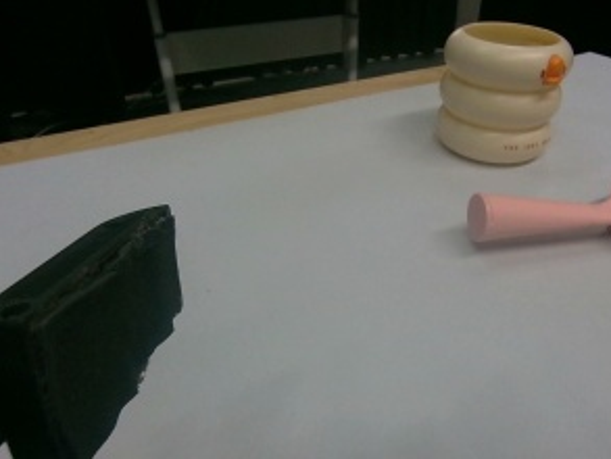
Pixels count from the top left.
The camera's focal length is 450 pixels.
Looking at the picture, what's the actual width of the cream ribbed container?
9.8cm.
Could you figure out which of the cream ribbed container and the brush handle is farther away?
The cream ribbed container.
